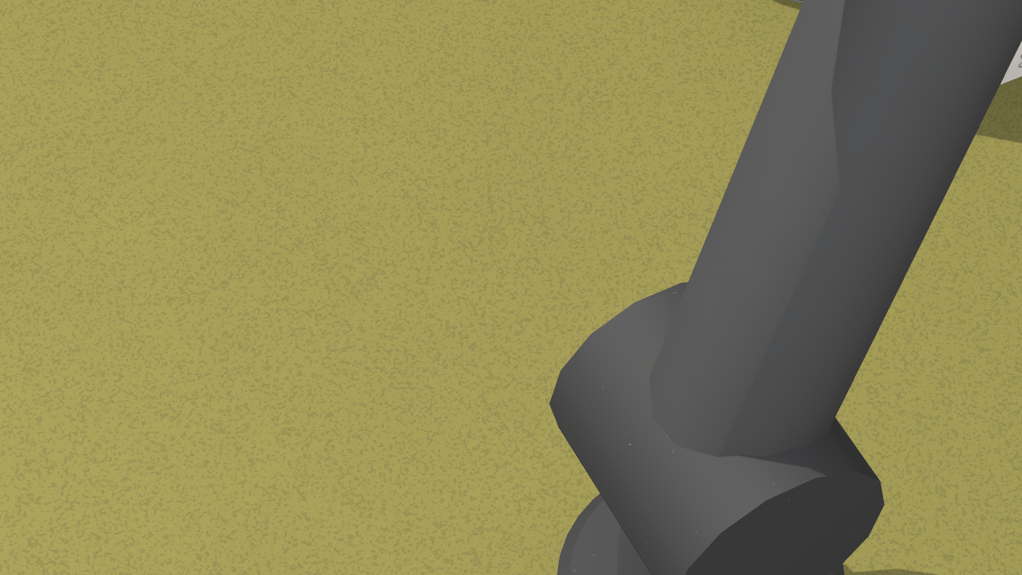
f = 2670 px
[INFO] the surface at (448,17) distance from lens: 96.5 cm.
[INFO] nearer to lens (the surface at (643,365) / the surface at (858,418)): The surface at (643,365).
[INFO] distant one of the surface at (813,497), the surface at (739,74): The surface at (739,74).
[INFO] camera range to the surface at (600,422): 72.1 cm.
